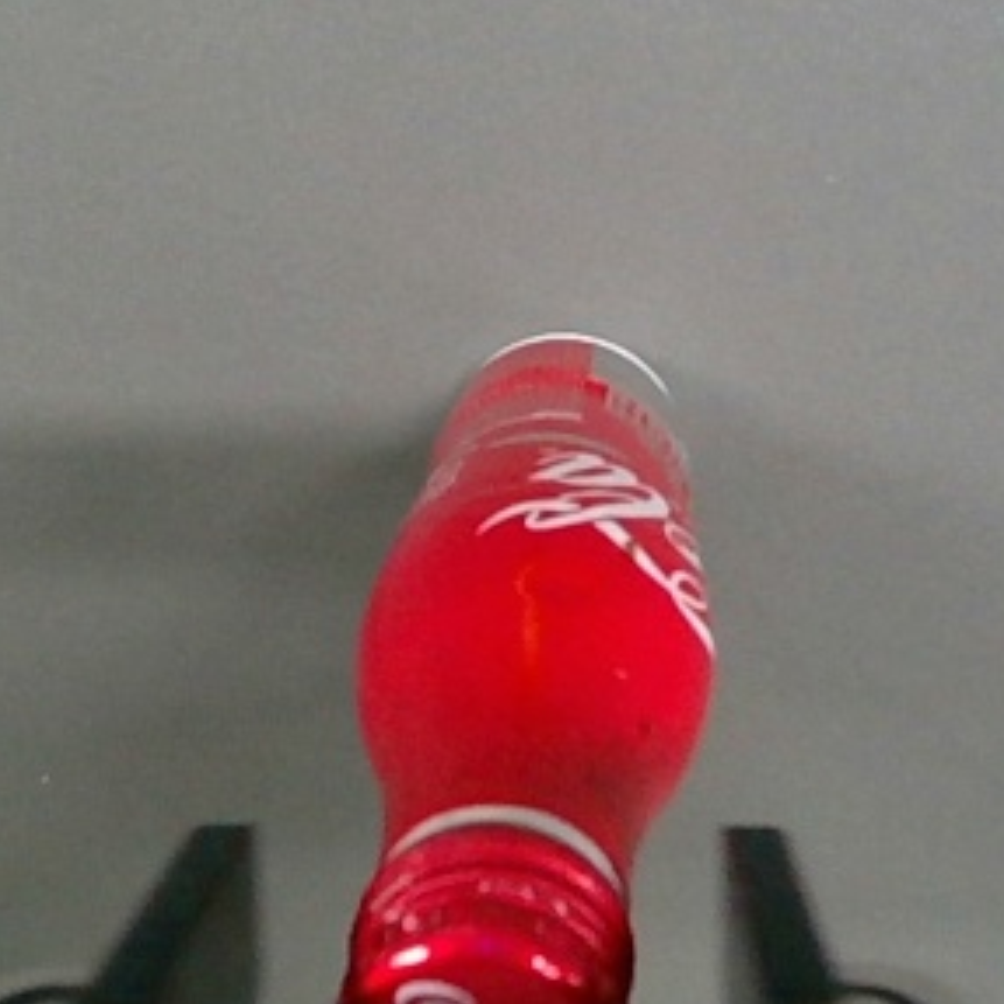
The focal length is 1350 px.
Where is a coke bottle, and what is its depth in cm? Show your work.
Location: (533, 641)
Opposite edges: (366, 741), (691, 760)
Apparent size = sqrt((691 - 366)^2 + (760 - 741)^2) = 326 px
Actual size: about 4.2 cm
Distance from the camera = focal length * actual size / apparent size = 1350 * 4.2 / 326 = 17.4 cm
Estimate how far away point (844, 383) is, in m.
0.29
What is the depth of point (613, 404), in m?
0.26
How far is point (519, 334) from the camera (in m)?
0.29
